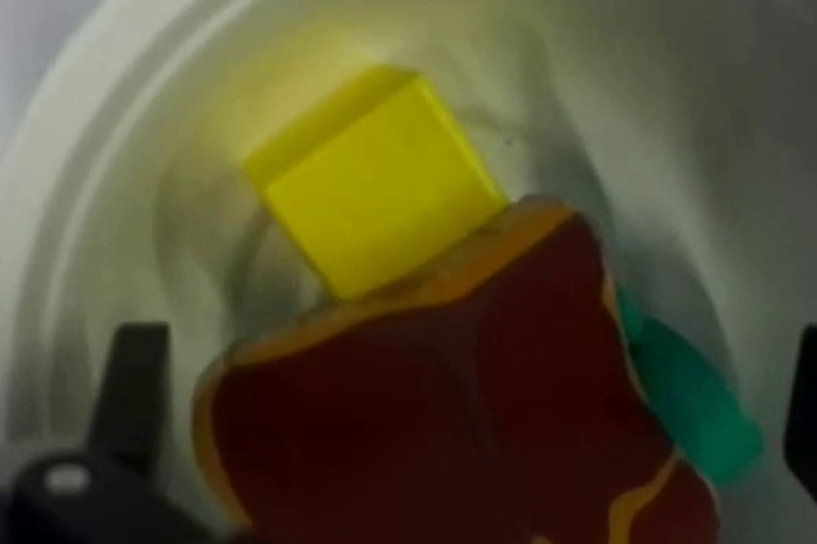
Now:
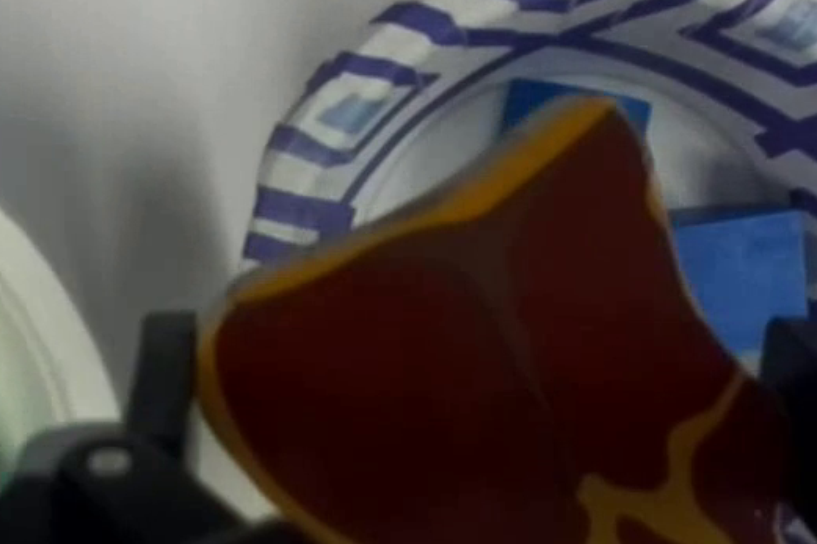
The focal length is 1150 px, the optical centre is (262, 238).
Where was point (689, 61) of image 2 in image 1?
out of view
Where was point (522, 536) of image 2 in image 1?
moved
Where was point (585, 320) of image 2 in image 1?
moved
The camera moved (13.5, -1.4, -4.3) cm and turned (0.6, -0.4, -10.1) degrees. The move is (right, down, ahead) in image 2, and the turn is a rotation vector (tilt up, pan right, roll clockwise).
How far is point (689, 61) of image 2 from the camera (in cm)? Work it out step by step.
Same point in image 1: out of view, so can't triangulate
Estimated depth ≈ 23.7 cm
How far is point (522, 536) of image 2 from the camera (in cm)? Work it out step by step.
Same point in image 1: it moved, so can't triangulate
Estimated depth ≈ 14.7 cm
